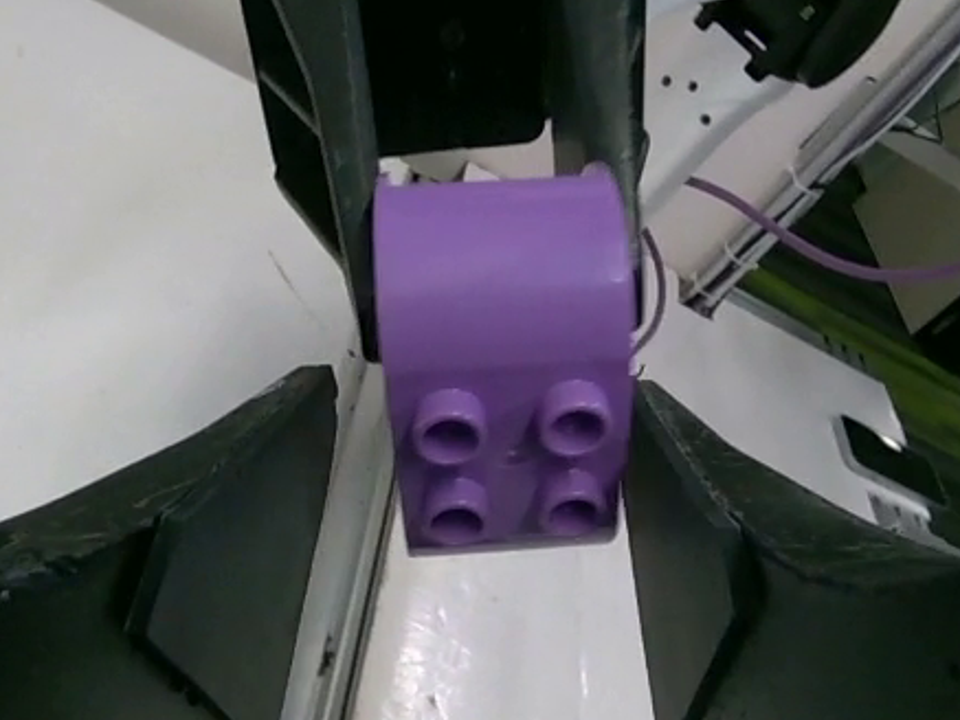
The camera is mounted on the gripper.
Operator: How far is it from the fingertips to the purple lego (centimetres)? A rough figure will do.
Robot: 4 cm
